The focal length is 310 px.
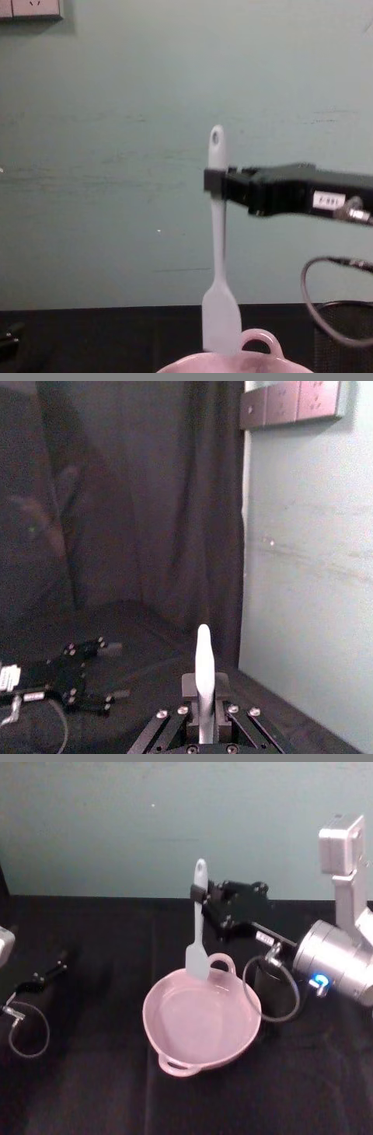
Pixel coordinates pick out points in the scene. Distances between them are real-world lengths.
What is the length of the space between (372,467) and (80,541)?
2.284ft

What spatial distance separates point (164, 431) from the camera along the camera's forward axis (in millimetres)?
793

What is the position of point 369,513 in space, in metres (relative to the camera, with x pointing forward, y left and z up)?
(0.637, -0.381, 0.113)

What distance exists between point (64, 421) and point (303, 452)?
0.566 m

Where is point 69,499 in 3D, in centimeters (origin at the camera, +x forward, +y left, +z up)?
(76.1, 29.3, 17.0)

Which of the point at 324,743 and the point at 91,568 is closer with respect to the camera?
the point at 324,743

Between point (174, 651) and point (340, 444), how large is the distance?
1.875ft

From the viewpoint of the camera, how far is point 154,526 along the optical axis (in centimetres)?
86.7

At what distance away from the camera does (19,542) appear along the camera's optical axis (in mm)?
741

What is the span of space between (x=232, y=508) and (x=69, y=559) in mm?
469

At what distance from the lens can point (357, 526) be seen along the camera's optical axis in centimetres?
65.9

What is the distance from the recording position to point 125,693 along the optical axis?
0.384m

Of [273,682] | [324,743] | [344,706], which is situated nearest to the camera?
[324,743]

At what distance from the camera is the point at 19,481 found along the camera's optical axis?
69.8 cm

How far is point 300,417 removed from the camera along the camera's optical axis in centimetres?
67.7

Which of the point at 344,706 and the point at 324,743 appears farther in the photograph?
the point at 344,706

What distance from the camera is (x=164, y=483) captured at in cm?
83.4

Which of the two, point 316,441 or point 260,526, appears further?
point 260,526

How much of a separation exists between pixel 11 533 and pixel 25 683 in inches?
18.88

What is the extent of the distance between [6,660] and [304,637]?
0.718 metres

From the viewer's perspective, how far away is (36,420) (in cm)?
67.7

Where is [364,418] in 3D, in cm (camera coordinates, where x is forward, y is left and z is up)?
(61.2, -35.6, 29.9)

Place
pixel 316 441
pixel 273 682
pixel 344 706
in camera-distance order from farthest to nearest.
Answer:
pixel 273 682
pixel 344 706
pixel 316 441
